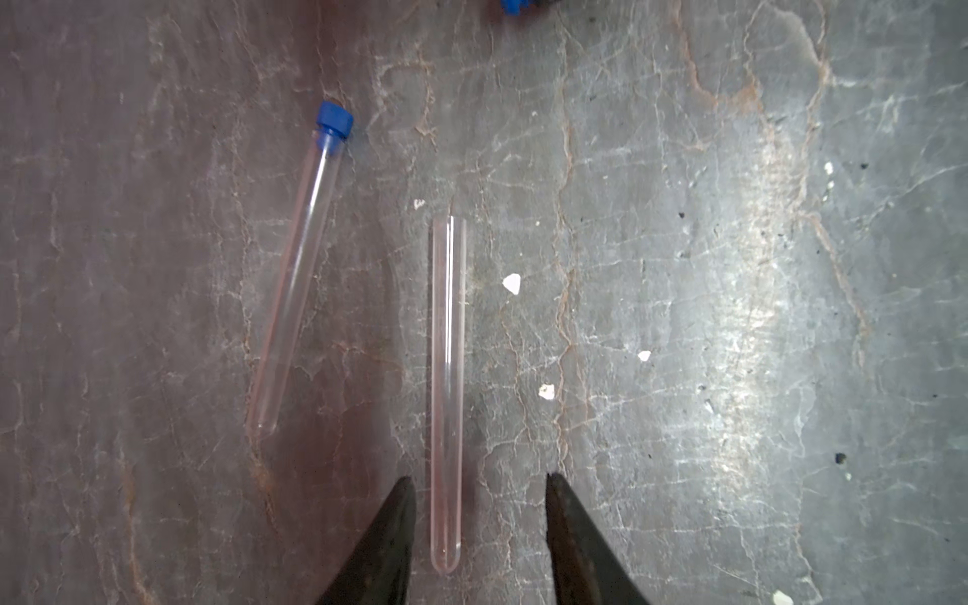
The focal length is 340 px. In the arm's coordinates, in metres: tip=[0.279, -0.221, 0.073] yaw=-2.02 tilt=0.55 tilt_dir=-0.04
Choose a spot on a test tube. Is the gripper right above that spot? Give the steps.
Test tube: pixel (448, 228)
Going straight down, the gripper lands at: (515, 420)
Gap right in the image ≈ -0.030 m
Gap up in the image ≈ 0.085 m
Image right, in the arm's axes = (cos(yaw), sin(yaw)) = (cos(-2.02), sin(-2.02)) = (-0.434, -0.901)
Image up, in the arm's axes = (-sin(yaw), cos(yaw)) = (0.901, -0.434)
Move = gap right · image right + gap up · image up = -0.030 · (-0.434, -0.901) + 0.085 · (0.901, -0.434) = (0.090, -0.010) m
Goal = tip + move = (0.279, -0.221) + (0.090, -0.010) = (0.369, -0.231) m
Distance to move = √(0.090² + (-0.010)²) = 0.091 m
Lined up (within 0.02 m)? 0.091 ≥ 0.02, so no
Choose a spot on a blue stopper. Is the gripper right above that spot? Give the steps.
Blue stopper: pixel (334, 118)
Going straight down, the gripper lands at: (515, 420)
Gap right in the image ≈ -0.086 m
Gap up in the image ≈ 0.136 m
Image right, in the arm's axes = (cos(yaw), sin(yaw)) = (cos(-2.02), sin(-2.02)) = (-0.434, -0.901)
Image up, in the arm's axes = (-sin(yaw), cos(yaw)) = (0.901, -0.434)
Move = gap right · image right + gap up · image up = -0.086 · (-0.434, -0.901) + 0.136 · (0.901, -0.434) = (0.160, 0.018) m
Goal = tip + move = (0.279, -0.221) + (0.160, 0.018) = (0.439, -0.203) m
Distance to move = √(0.160² + 0.018²) = 0.161 m
Lined up (within 0.02 m)? 0.161 ≥ 0.02, so no
